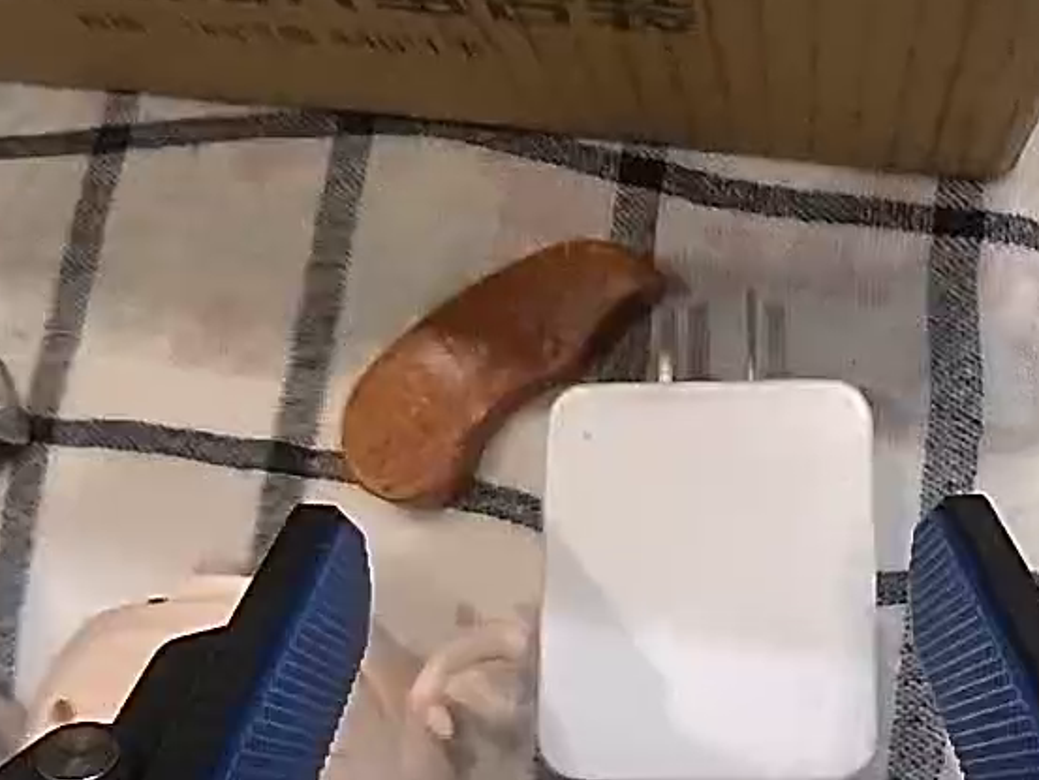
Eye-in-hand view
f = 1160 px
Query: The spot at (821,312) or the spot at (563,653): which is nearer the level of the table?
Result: spot at (821,312)
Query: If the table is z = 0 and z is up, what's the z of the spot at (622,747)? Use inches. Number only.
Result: 0.9
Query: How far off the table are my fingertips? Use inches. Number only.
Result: 1.6
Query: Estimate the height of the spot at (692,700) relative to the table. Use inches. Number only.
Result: 0.9
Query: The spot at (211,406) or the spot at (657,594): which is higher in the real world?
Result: spot at (657,594)
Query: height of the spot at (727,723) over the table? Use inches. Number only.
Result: 0.9
